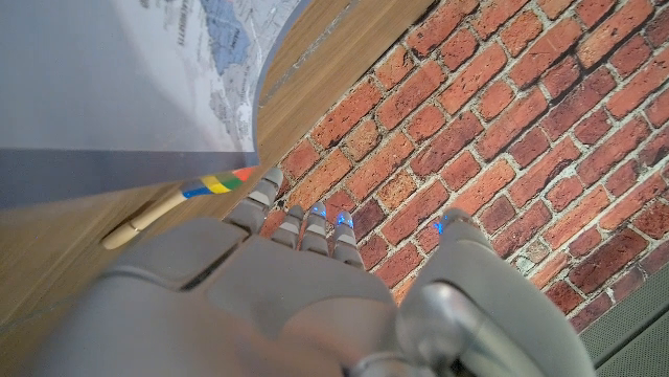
Query: I want to know how far point (x=604, y=63) is from the camera. Answer in cm. Digits only.
Result: 54.0
Query: Is distance camera to point (x=431, y=184) smaller than 100 centimetres? Yes or no?
Result: yes
Query: Estimate the camera's range to point (x=441, y=215). Answer in cm. Digits only.
Result: 57.1
Query: How far away from the viewer does point (x=570, y=118) sit? Answer in cm. Digits only.
Result: 54.8
Query: distance camera point (x=428, y=247)
Answer in cm. Digits only.
Result: 57.7
Query: Please compute the straight-line distance between point (x=309, y=167) and point (x=455, y=152). Answer in cm. Digits only.
Result: 35.1
